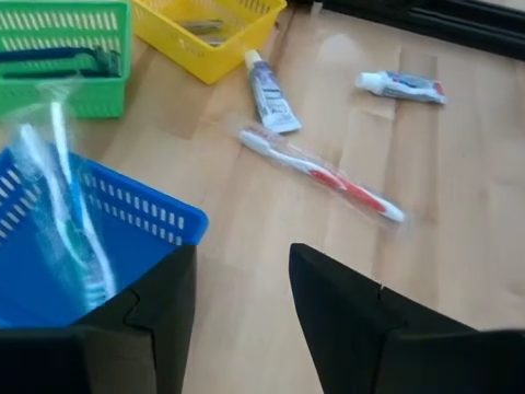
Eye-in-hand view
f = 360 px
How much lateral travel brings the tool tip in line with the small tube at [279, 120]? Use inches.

2.1in right

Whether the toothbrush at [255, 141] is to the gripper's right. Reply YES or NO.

YES

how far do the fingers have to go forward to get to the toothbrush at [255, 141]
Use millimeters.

Approx. 230mm

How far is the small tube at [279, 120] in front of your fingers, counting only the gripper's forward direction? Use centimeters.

Approx. 25.3cm

